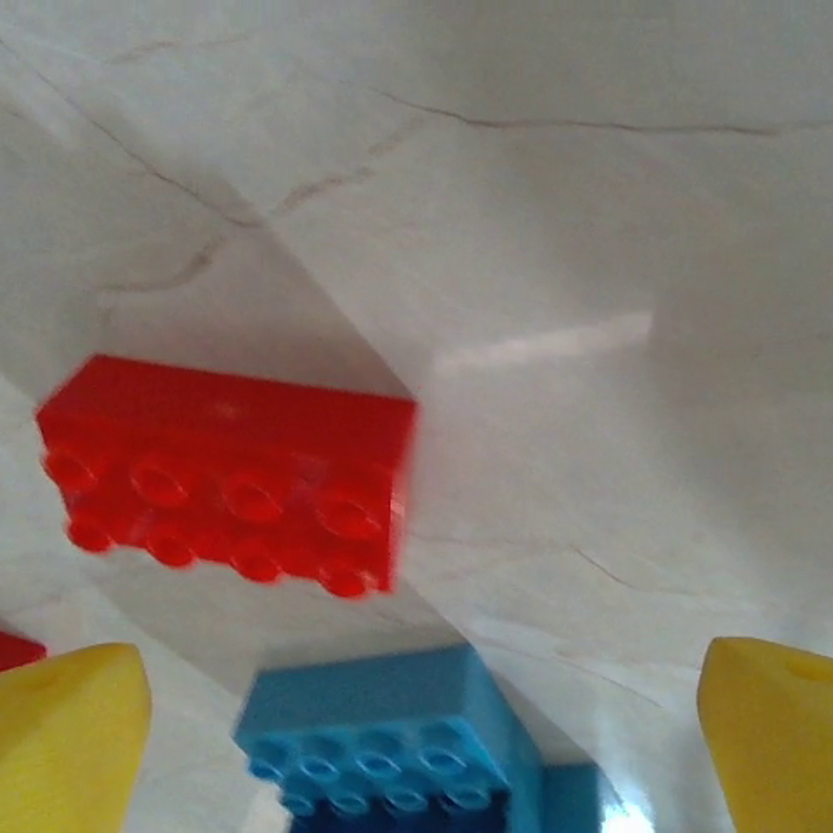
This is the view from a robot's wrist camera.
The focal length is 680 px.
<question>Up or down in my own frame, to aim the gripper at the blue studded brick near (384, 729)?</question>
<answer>The gripper should go down.</answer>
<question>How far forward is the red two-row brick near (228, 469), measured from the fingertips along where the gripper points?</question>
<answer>28 mm or so.</answer>
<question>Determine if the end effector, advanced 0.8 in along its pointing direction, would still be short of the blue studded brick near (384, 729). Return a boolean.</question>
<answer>true</answer>
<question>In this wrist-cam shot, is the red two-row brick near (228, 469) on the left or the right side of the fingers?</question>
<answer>Should be left.</answer>
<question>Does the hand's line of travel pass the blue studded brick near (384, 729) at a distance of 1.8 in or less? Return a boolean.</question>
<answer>false</answer>
